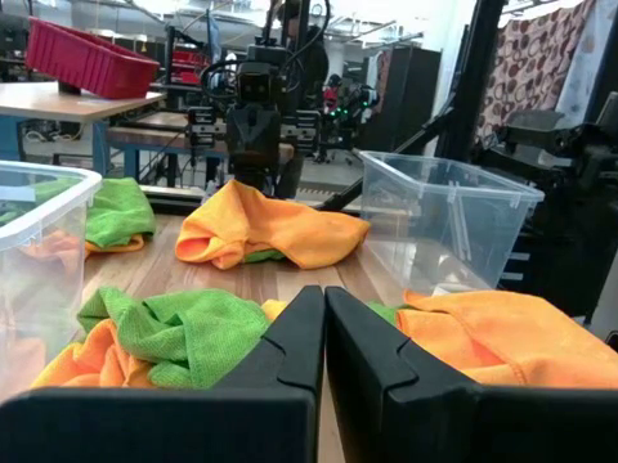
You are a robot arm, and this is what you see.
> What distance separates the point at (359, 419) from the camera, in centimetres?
roughly 7.2 centimetres
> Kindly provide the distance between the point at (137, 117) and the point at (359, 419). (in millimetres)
roughly 2247 millimetres
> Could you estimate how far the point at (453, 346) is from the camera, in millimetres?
roughly 367 millimetres
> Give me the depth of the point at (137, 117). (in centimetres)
roughly 205.3 centimetres
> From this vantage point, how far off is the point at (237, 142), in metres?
roughly 0.547 metres
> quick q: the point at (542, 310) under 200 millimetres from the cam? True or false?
false
